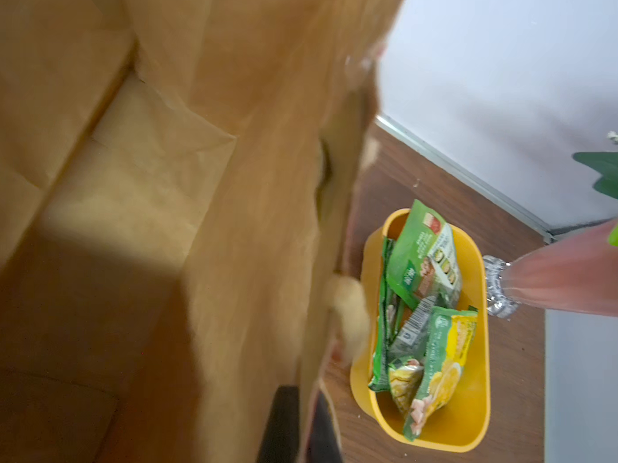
the spot at pixel column 469, row 188 → the yellow tub seen at column 445, row 437 length: 0.418 m
the spot at pixel column 12, row 180 depth (from camera): 0.201 m
the spot at pixel column 410, row 429 depth estimate: 0.359 m
depth at the yellow tub seen at column 445, row 437: 0.383 m
which farther the spot at pixel column 531, row 282 vs the spot at pixel column 469, row 188: the spot at pixel column 469, row 188
more distant of the spot at pixel column 526, row 197 / the spot at pixel column 423, row 253: the spot at pixel column 526, row 197
lens-to-spot at pixel column 106, row 245 distance: 0.263 m
